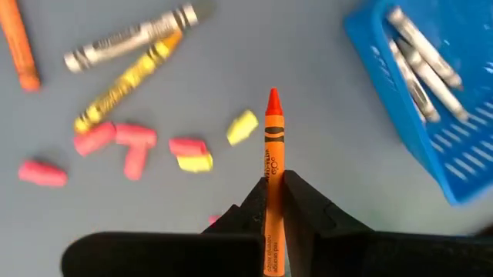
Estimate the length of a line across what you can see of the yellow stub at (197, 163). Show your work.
True size ≈ 2.6 cm
Opposite edges: (178, 165), (212, 162)
Size in the image = √((212 − 178)² + (165 − 162)²) = 34 px
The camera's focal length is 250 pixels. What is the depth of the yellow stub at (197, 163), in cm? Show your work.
Depth = focal length × true size / size in the image = 250 × 2.6 / 34 = 19.1 cm
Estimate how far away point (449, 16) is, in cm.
16.5
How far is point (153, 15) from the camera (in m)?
0.146
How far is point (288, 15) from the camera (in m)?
0.156
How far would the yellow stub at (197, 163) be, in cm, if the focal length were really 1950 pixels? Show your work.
Depth = focal length × true size / size in the image = 1950 × 2.6 / 34 = 149.1 cm
